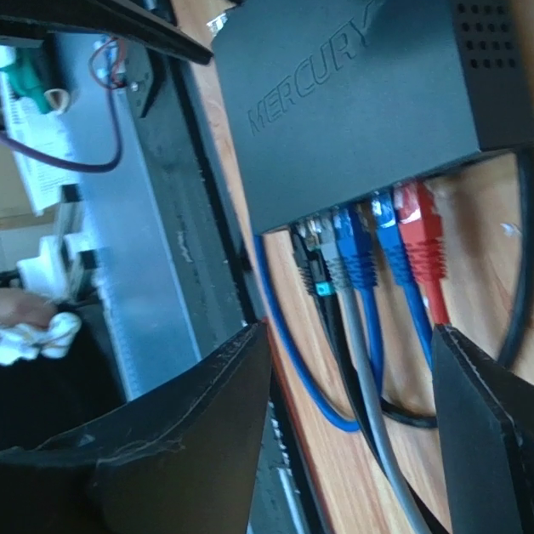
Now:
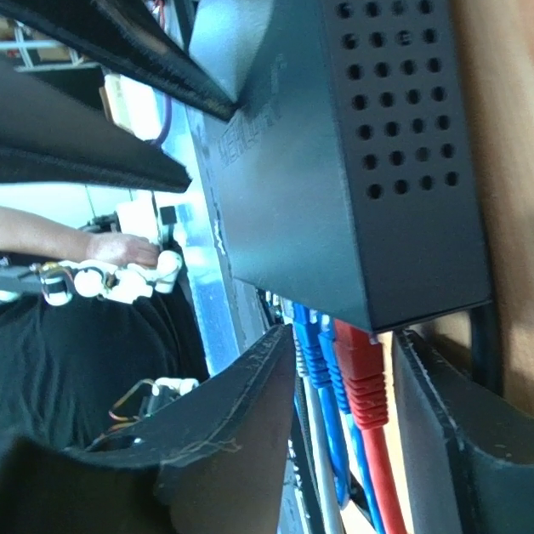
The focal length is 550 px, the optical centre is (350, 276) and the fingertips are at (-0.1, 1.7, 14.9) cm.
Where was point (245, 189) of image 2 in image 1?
[294, 140]
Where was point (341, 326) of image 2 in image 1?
[411, 195]
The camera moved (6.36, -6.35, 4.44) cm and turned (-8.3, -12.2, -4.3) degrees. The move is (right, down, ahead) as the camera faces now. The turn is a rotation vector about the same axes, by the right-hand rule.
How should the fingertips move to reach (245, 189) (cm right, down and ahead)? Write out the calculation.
Match in image 1: (294, 140)
Lens distortion: small
With the camera's turn undone = (294, 140) rotated by (8.3, 12.2, 4.3) degrees = (426, 51)
Parallax in x = 426 - 245 = 181 px
Pixels from centre = 426 - 350 = 76 px
Depth = (focal length * move right - pixels from centre * move ahead) / parallax = (550 * 6.36 - 76 * 4.44) / 181 = (3498 - 337.44) / 181 = 3160.56 / 181 = 17.5 cm
Right of the camera = (x - centre x) * depth / focal length = (245 - 350) * 17.5 / 550 = -3.3 cm
Down from the camera = (y - centre y) * depth / focal length = (189 - 276) * 17.5 / 550 = -2.8 cm
Offset = (right, down, depth) - fingertips = (-3.3, -2.8, 17.5) - (-0.1, 1.7, 14.9) = (-3.2, -4.5, 2.6) cm
Is that point where the fingertips would close? no
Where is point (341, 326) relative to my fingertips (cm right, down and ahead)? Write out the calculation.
Match in image 1: (411, 195)
Lens distortion: small
With the camera's turn undone = (411, 195) rotated by (8.3, 12.2, 4.3) degrees = (548, 115)
Parallax in y = 115 - 326 = -211 px
Pixels from centre = 115 - 276 = -161 px
Depth = (focal length * move down - pixels from centre * move ahead) / parallax = (550 * (-6.35) - (-161) * 4.44) / (-211) = (-3492.5 - (-714.84)) / (-211) = -2777.66 / (-211) = 13.2 cm
Right of the camera = (x - centre x) * depth / focal length = (341 - 350) * 13.2 / 550 = -0.2 cm
Down from the camera = (y - centre y) * depth / focal length = (326 - 276) * 13.2 / 550 = 1.2 cm
Offset = (right, down, depth) - fingertips = (-0.2, 1.2, 13.2) - (-0.1, 1.7, 14.9) = (-0.1, -0.5, -1.7) cm
Is that point where the fingertips would close? maybe
